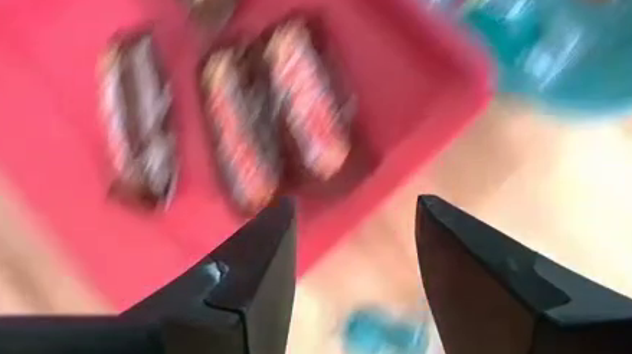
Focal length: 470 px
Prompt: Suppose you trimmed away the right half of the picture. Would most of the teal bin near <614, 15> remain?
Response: no

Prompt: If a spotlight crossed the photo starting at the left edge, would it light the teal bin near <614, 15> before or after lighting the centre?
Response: after

